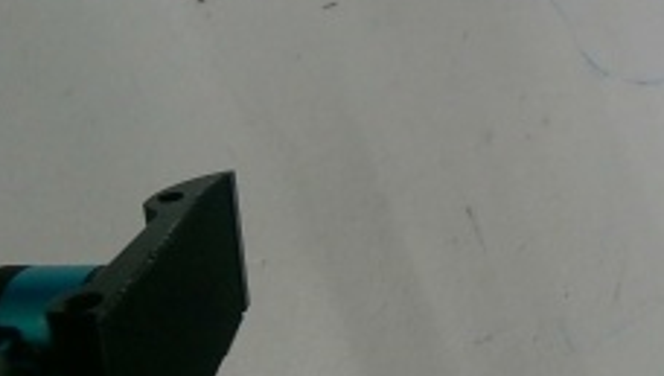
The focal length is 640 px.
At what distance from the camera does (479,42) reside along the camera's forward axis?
219mm

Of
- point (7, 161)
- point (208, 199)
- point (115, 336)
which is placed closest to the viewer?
point (115, 336)

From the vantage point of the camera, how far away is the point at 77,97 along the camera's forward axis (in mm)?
210

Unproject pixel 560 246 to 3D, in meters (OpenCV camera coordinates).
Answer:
(0.083, 0.021, 0.221)

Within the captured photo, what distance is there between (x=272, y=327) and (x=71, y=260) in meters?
0.065

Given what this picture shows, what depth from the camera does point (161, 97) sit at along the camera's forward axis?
211mm

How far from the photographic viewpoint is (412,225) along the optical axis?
0.217 meters

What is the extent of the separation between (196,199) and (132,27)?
137mm

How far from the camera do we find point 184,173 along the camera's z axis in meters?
0.212

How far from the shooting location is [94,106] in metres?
0.210

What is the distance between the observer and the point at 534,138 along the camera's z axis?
22.0cm

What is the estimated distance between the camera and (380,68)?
0.216 metres

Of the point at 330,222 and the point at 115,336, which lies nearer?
the point at 115,336

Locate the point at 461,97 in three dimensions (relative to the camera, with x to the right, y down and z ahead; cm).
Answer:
(4.6, -3.2, 21.8)

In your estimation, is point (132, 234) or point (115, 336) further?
point (132, 234)

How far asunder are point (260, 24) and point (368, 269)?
89mm

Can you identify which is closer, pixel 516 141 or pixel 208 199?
pixel 208 199

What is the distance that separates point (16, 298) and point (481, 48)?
0.584ft

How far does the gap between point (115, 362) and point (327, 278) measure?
14.9 cm

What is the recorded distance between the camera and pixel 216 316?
9.6cm

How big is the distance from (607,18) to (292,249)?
0.142 metres

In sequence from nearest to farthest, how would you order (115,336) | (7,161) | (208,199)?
1. (115,336)
2. (208,199)
3. (7,161)

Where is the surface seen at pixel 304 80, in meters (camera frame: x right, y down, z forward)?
(-0.009, -0.036, 0.214)
